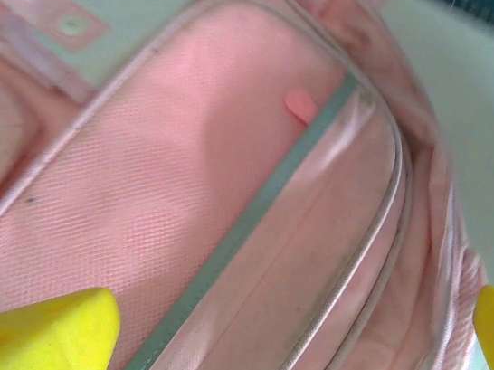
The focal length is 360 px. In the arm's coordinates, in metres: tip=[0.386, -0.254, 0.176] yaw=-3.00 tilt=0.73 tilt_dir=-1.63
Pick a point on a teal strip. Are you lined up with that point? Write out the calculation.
Teal strip: at (260, 204)
Where the gripper would land if it went straight down: (265, 289)
Gap right in the picture ≈ -0.003 m
Gap up in the picture ≈ 0.041 m
Picture right, in the arm's axes = (cos(yaw), sin(yaw)) = (cos(-3.00), sin(-3.00)) = (-0.990, -0.141)
Picture up, in the arm's axes = (-sin(yaw), cos(yaw)) = (0.141, -0.990)
Move = gap right × picture right + gap up × picture up = -0.003 × (-0.990, -0.141) + 0.041 × (0.141, -0.990) = (0.009, -0.040) m
Goal = tip + move = (0.386, -0.254) + (0.009, -0.040) = (0.395, -0.294) m
Length of the move = √(0.009² + (-0.040)²) = 0.041 m
Lined up (within 0.02 m)? 0.041 ≥ 0.02, so no
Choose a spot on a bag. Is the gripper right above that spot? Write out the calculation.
Bag: at (223, 155)
Where the gripper would land if it went straight down: (265, 289)
Gap right in the picture ≈ -0.022 m
Gap up in the picture ≈ 0.067 m
Picture right, in the arm's axes = (cos(yaw), sin(yaw)) = (cos(-3.00), sin(-3.00)) = (-0.990, -0.141)
Picture up, in the arm's axes = (-sin(yaw), cos(yaw)) = (0.141, -0.990)
Move = gap right × picture right + gap up × picture up = -0.022 × (-0.990, -0.141) + 0.067 × (0.141, -0.990) = (0.031, -0.063) m
Goal = tip + move = (0.386, -0.254) + (0.031, -0.063) = (0.417, -0.317) m
Length of the move = √(0.031² + (-0.063)²) = 0.070 m
Lined up (within 0.02 m)? 0.070 ≥ 0.02, so no
